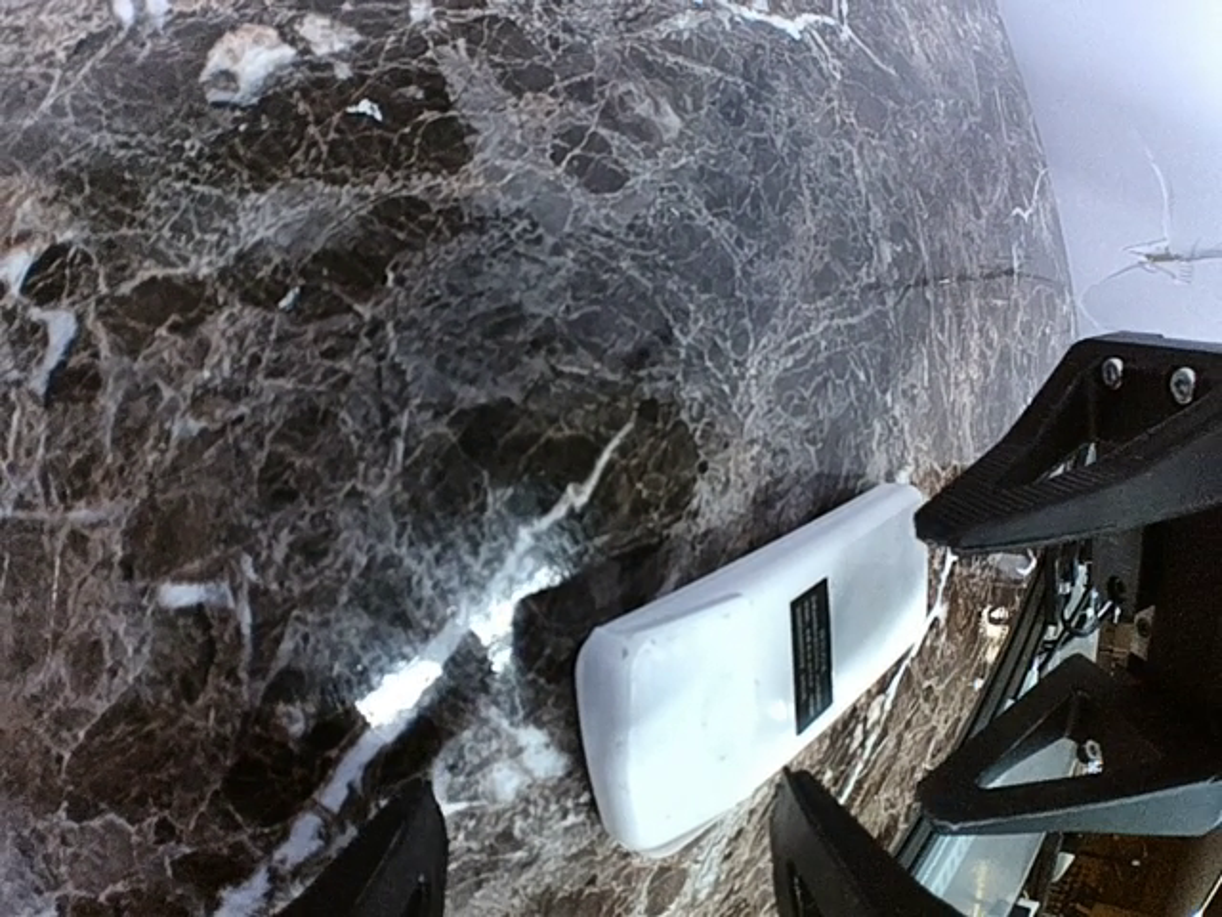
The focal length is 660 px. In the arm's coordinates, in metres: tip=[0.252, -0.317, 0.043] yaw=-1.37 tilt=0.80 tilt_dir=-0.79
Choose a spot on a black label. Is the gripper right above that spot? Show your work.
Black label: at (808, 610)
Spot straight below the gripper: (506, 747)
Error right in the picture ≈ 0.071 m
Error up in the picture ≈ 0.017 m
Picture right, in the arm's axes = (cos(yaw), sin(yaw)) = (cos(-1.37), sin(-1.37)) = (0.199, -0.980)
Picture up, in the arm's axes = (-sin(yaw), cos(yaw)) = (0.980, 0.199)
Move = error right × picture right + error up × picture up = 0.071 × (0.199, -0.980) + 0.017 × (0.980, 0.199) = (0.031, -0.066) m
New position = tip + move = (0.252, -0.317) + (0.031, -0.066) = (0.283, -0.383) m
Distance to move = √(0.031² + (-0.066)²) = 0.073 m
Lined up (within 0.02 m)? 0.073 ≥ 0.02, so no
